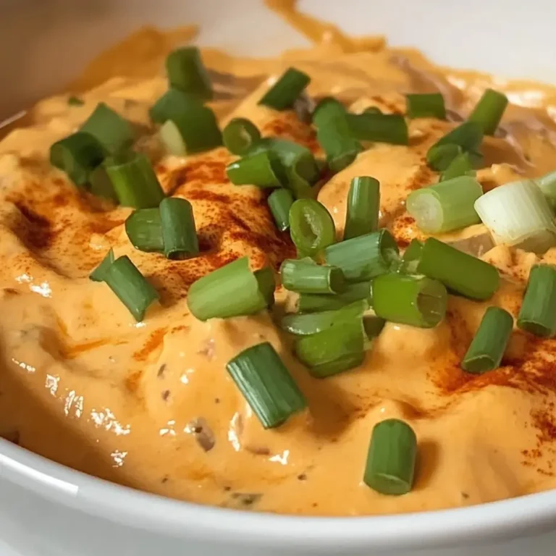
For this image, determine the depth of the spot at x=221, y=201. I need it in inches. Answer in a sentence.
The distance from the camera to the spot at x=221, y=201 comes out to 9.9 inches.
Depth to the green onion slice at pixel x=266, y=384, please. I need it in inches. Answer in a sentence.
The distance from the camera to the green onion slice at pixel x=266, y=384 is 7.9 inches.
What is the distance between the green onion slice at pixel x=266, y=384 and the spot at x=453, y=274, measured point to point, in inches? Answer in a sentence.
The distance from the green onion slice at pixel x=266, y=384 to the spot at x=453, y=274 is 1.5 inches.
